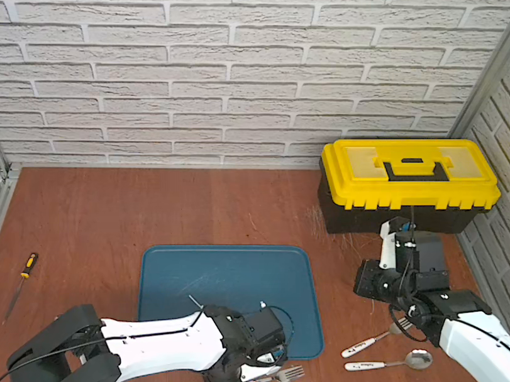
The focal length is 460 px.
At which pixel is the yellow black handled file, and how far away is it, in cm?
(30, 263), 103.1 cm
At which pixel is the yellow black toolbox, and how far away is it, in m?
(365, 185), 0.972 m
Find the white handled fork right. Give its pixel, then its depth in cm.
(347, 352), 90.2 cm
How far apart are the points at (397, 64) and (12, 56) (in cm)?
86.7
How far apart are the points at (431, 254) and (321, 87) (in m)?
0.557
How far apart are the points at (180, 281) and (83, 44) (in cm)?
56.1
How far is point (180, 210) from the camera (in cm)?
114.8
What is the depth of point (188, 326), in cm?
58.5
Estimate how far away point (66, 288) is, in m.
1.002
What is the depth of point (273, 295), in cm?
98.6
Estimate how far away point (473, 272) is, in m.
1.089
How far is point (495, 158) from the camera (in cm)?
103.5
